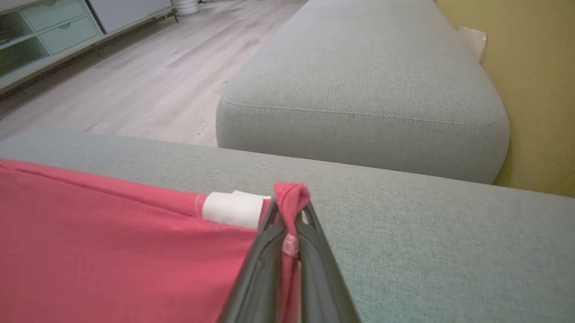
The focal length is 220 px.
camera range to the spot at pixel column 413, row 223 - 19 cm
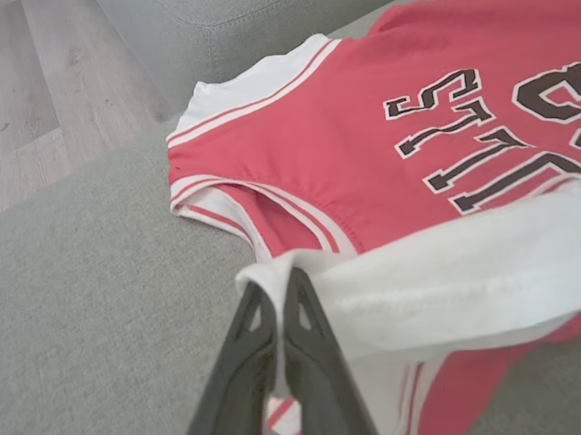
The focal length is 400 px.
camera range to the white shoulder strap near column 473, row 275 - 11 cm
